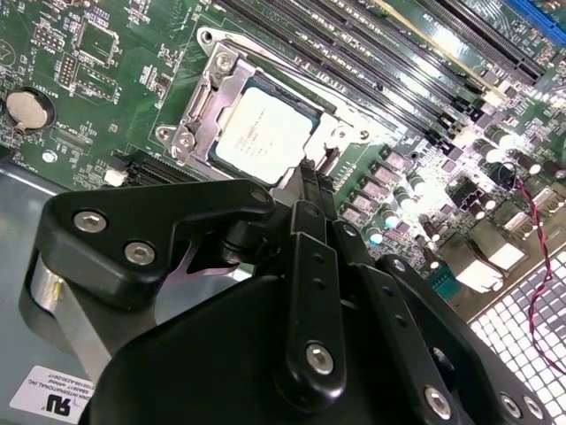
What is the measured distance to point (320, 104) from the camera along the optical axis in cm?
18.1

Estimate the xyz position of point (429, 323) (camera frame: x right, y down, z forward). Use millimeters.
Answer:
(42, 32, 99)

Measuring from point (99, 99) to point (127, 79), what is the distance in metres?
0.020

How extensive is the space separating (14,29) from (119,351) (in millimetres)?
186

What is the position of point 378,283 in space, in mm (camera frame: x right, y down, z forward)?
(25, 19, 92)

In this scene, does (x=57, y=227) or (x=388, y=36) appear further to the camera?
(x=388, y=36)

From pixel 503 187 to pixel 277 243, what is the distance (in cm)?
14.9

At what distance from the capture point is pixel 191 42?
0.168 meters

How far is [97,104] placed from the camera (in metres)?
0.184

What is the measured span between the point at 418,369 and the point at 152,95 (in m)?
0.173

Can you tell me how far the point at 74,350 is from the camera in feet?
0.233

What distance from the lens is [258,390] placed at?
0.197ft

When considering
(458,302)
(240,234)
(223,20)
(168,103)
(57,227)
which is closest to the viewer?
(57,227)

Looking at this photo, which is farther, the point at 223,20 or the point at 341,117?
the point at 341,117

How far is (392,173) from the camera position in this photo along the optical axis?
0.643 feet

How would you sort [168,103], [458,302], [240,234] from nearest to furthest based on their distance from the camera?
[240,234]
[168,103]
[458,302]

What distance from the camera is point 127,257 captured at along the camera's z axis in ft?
0.226

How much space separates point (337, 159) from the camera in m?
0.191

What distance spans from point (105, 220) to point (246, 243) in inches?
1.71

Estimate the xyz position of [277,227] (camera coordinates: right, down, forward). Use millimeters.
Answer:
(-1, 5, 112)

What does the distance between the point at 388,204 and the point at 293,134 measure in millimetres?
76

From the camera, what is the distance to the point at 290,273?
84mm

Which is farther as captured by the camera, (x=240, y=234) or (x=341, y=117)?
(x=341, y=117)
